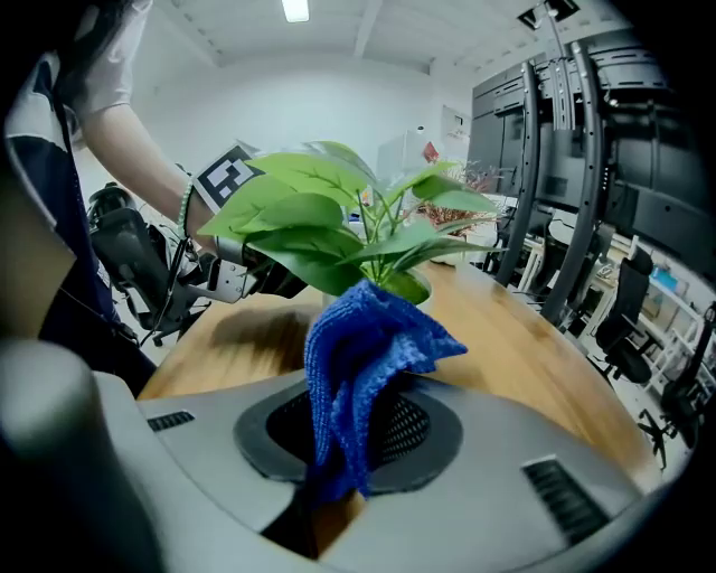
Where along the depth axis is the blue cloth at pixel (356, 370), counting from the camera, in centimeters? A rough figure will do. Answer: 8 centimeters
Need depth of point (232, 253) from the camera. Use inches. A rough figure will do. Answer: 5 inches
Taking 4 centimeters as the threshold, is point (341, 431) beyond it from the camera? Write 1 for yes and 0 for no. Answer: 1
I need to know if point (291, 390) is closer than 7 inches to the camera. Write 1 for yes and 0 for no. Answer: 1
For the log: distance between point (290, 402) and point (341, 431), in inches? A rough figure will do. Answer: 1 inch
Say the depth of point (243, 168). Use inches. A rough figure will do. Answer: 5 inches
